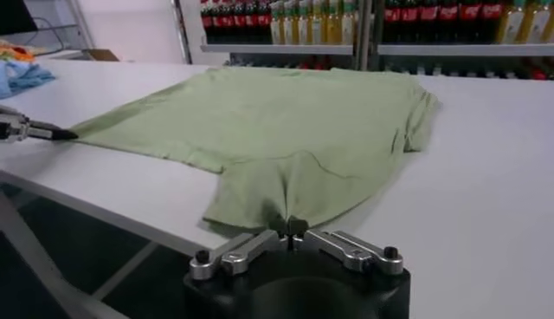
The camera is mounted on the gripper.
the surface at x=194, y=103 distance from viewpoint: 0.596 metres
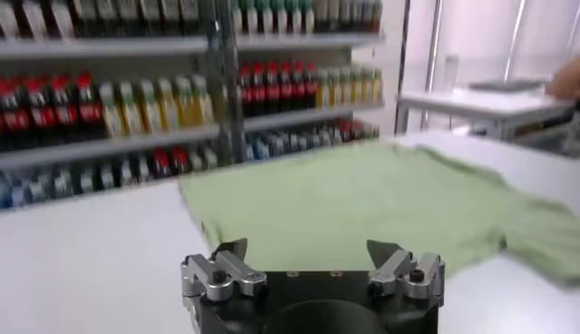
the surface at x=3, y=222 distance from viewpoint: 0.484 metres
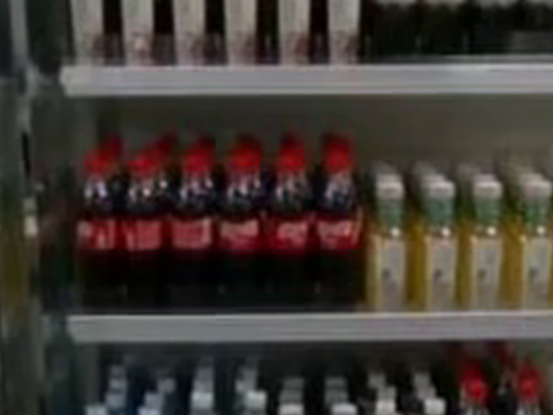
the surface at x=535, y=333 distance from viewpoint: 1.335 metres
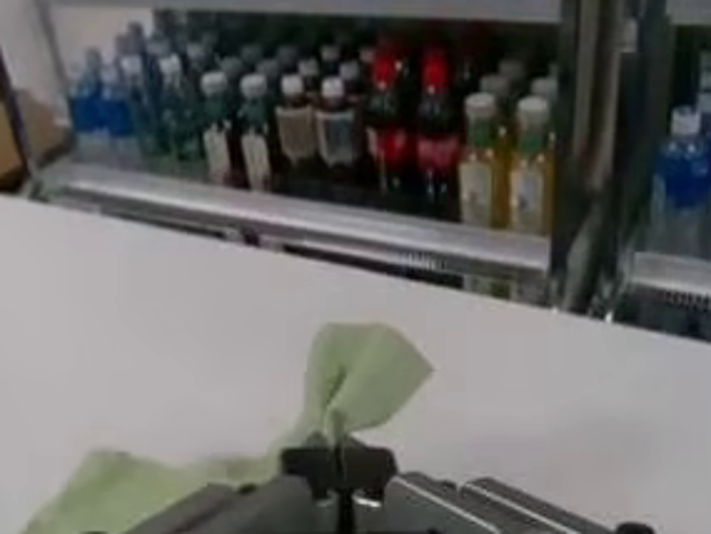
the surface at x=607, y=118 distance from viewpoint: 0.942 metres
